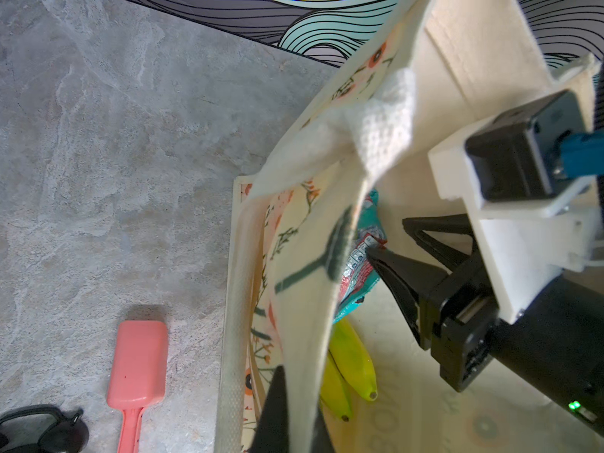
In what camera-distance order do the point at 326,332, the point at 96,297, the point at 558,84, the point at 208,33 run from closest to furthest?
1. the point at 326,332
2. the point at 558,84
3. the point at 96,297
4. the point at 208,33

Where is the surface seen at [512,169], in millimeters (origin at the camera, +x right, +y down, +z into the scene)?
(83, -21, 107)

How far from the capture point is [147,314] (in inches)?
10.82

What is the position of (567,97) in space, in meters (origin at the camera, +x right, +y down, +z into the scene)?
(0.104, -0.047, 0.108)

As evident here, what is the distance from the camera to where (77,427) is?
8.75 inches

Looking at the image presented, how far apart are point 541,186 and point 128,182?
0.372m

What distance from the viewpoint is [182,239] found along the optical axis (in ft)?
1.023

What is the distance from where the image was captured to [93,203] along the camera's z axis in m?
0.286

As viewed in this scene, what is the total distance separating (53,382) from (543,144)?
39.7cm

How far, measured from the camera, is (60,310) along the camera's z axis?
24.7cm

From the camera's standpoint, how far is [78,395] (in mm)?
234

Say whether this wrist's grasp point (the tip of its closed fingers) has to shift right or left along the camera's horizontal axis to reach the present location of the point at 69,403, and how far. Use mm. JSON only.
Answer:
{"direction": "left", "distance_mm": 222}

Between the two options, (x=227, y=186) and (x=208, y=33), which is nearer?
(x=227, y=186)

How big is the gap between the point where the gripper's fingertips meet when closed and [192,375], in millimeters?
240

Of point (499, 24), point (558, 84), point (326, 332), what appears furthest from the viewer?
point (558, 84)

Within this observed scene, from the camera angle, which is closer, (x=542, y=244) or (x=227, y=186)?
(x=542, y=244)

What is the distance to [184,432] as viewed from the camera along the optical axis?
25.8cm

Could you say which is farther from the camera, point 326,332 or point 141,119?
point 141,119

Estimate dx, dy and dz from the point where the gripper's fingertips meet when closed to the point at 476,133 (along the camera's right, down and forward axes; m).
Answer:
(0.084, -0.092, 0.027)

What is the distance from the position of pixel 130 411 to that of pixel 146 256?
0.150 metres

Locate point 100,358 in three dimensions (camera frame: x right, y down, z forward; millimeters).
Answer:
(-210, 129, 249)

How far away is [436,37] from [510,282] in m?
0.107

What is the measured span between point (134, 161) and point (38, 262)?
0.479ft

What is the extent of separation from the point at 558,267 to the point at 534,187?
0.054 meters

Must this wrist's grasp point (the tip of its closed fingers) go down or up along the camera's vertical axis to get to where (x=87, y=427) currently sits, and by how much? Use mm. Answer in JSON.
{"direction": "down", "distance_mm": 130}

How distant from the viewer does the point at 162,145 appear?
33.7 centimetres

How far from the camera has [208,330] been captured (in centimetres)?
29.4
